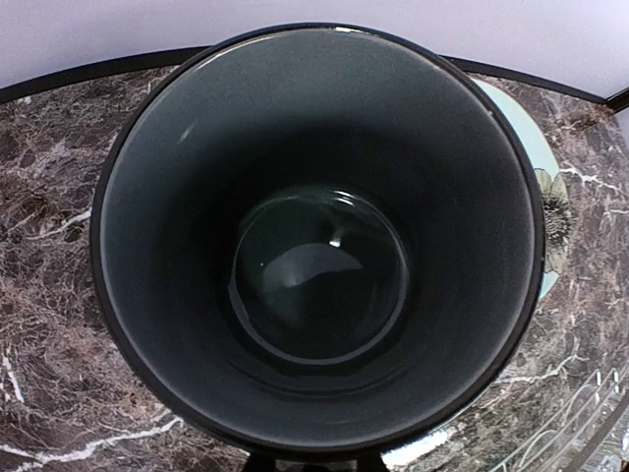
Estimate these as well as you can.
Find the depth of the spot at pixel <517, 409>. Measure in cm. 28.0cm
Camera distance of the spot at pixel <142, 435>? Measure in cm. 7.3cm
What depth does the camera see the spot at pixel <345, 240> at? Measure in cm. 13.2cm
